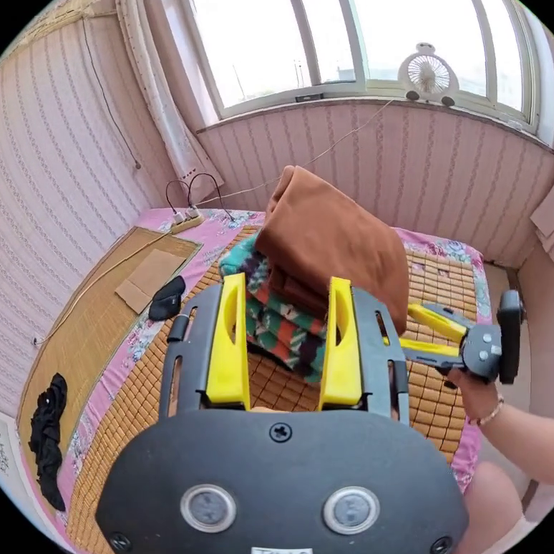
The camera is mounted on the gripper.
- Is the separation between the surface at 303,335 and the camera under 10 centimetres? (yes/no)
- no
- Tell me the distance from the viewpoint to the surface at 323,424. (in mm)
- The depth is 47 millimetres.
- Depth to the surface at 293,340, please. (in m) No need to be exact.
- Its depth is about 0.27 metres.
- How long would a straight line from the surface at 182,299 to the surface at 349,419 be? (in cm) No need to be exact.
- I'd say 59 centimetres.
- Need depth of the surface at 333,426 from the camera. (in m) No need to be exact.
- Estimated at 0.05 metres.
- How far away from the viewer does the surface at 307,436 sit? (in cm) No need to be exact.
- 4 centimetres from the camera.
